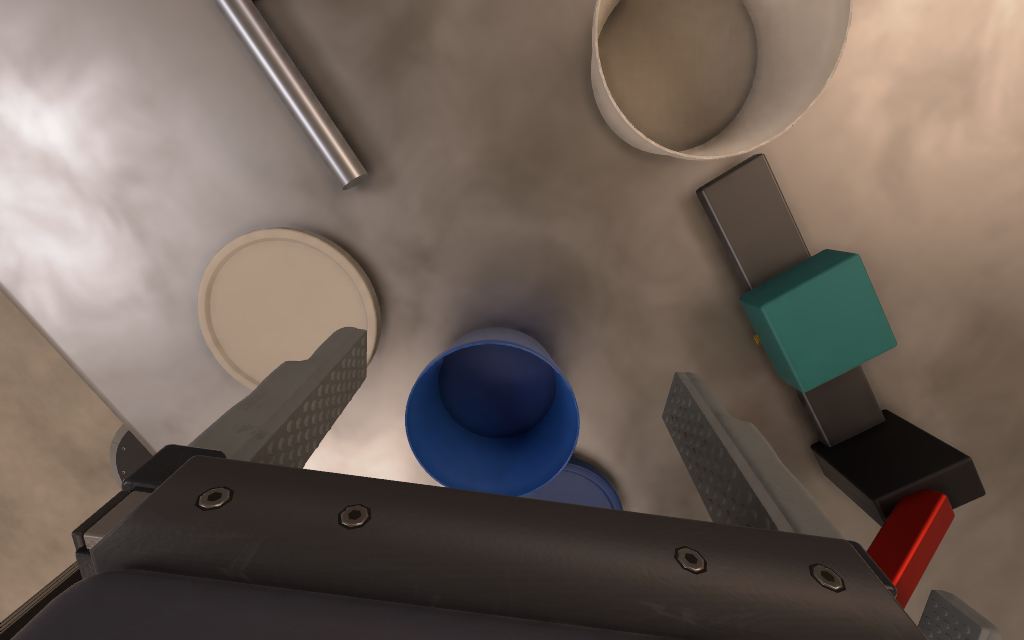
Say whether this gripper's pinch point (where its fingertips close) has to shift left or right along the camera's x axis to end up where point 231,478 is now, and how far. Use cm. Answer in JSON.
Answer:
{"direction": "left", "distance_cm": 4.6}

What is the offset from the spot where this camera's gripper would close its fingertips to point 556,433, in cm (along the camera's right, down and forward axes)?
(2.3, 4.5, 9.0)

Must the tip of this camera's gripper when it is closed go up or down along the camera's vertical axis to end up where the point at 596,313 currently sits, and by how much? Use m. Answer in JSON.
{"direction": "up", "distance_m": 0.024}

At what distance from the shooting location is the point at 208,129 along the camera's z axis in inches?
9.41

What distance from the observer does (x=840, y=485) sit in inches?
10.43

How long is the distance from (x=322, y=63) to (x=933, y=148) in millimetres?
323

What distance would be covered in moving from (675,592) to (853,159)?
0.875 feet

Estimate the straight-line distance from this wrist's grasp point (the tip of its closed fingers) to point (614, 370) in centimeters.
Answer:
12.4

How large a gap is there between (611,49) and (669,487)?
26.0 centimetres

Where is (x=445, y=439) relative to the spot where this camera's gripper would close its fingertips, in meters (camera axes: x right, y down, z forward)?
(-0.041, 0.050, 0.097)

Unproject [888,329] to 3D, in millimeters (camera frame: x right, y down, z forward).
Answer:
(190, 5, 224)

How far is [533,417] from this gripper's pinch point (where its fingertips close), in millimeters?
122

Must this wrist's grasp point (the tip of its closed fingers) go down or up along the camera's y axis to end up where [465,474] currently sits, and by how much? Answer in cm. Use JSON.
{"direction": "down", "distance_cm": 6.6}

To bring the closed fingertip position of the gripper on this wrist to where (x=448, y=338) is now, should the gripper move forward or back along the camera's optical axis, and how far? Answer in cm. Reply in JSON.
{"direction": "forward", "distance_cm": 10.4}

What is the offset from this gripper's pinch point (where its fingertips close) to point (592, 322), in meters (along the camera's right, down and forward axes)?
(0.045, -0.018, 0.100)

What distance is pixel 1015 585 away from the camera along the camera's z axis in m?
0.305

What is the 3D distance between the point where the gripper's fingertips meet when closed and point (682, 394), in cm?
5.7

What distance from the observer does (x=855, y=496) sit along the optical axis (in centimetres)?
25.1

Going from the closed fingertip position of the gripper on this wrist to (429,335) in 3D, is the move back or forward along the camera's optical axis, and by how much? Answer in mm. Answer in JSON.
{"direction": "forward", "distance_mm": 104}

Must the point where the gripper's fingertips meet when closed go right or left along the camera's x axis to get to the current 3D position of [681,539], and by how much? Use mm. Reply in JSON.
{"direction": "right", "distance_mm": 24}
